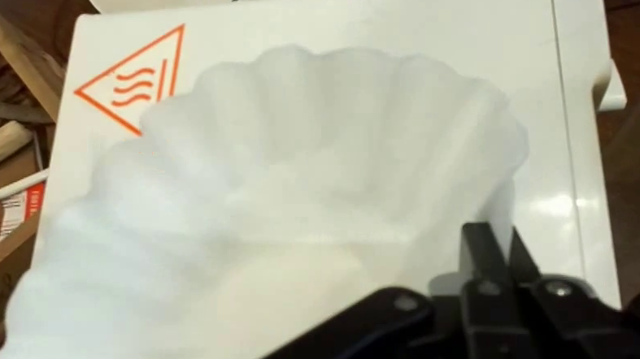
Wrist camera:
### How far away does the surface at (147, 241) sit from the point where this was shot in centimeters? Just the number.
18.7

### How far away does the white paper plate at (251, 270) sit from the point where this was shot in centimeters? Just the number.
19.1

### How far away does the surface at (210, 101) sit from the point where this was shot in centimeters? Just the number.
19.4

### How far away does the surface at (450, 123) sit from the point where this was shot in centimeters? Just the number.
17.9

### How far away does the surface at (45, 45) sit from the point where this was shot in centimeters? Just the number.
54.1

